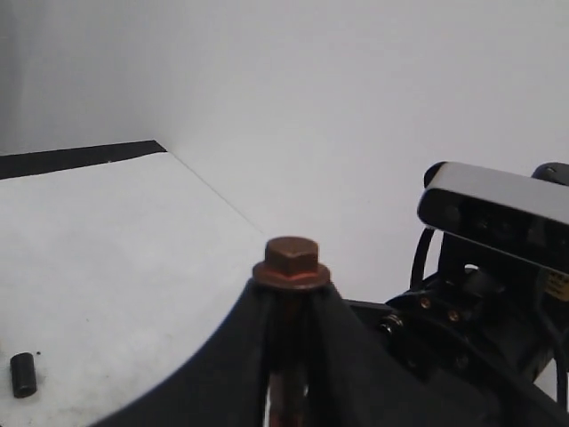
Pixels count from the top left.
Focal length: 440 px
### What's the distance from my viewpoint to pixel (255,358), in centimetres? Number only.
7.9

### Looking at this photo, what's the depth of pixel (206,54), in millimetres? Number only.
768

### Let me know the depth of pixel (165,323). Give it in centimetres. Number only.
51.9

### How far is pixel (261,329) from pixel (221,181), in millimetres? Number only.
749

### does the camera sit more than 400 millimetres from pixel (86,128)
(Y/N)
Y.

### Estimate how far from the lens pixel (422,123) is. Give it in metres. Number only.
0.651

